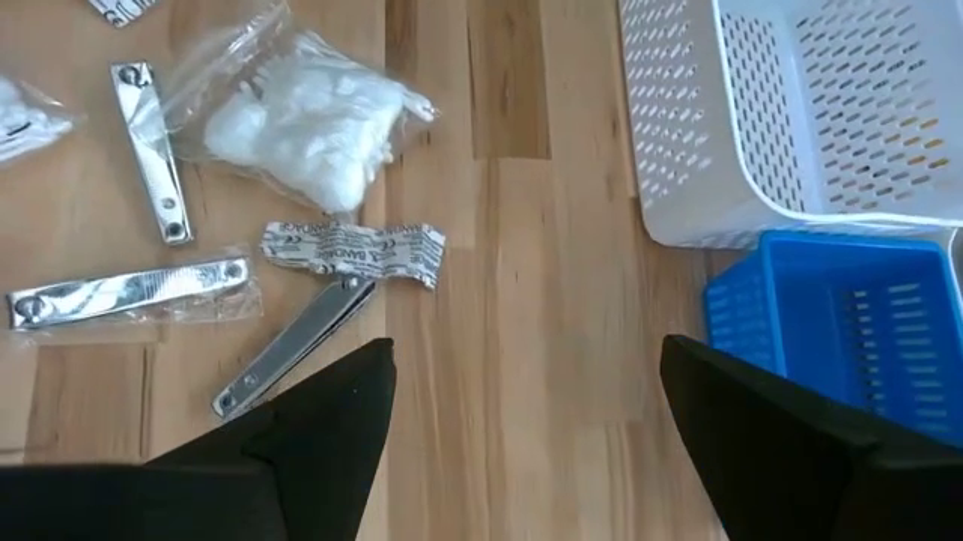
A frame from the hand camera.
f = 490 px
Q1. A person stands in front of the camera, facing it. Which of their hands, left or right, is nearer to the blue bin at [834, 310]?
A1. left

Q2. To tow the blue bin at [834, 310] closer to the centre of the photo, which side of it should the rope be tied to, left or right?
A2. left

